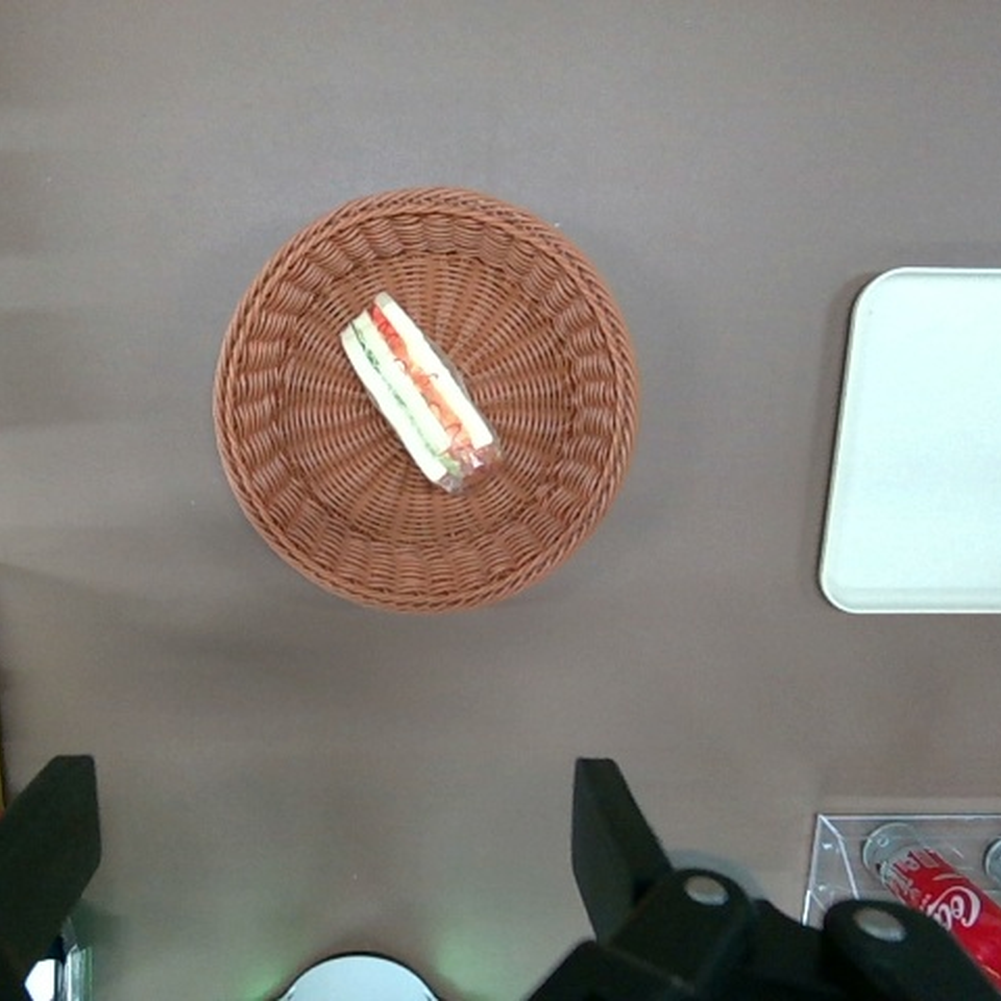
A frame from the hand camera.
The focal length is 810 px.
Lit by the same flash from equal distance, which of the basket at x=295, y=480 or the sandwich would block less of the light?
the sandwich
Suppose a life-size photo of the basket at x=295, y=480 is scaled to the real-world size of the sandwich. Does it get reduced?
yes
